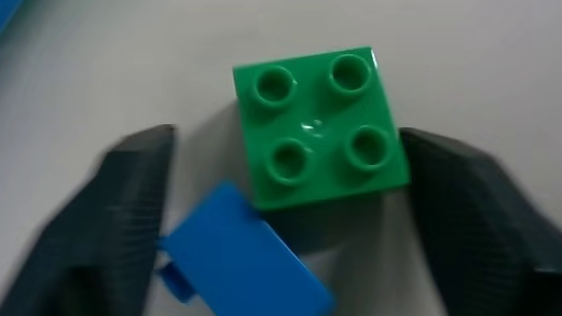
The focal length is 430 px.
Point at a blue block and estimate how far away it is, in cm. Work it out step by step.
Position in the image: (245, 274)
Edge pixels: (209, 307), (282, 241)
Size in the image = √((282 − 209)² + (307 − 241)²) = 98 px
Physical size ≈ 2.0 cm
Depth = focal length × physical size / size in the image = 430 × 2.0 / 98 = 8.8 cm
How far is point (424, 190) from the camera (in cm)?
9.1
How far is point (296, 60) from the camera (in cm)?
9.1
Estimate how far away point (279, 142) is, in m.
0.087
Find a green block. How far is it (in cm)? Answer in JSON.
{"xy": [319, 127], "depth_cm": 9.0}
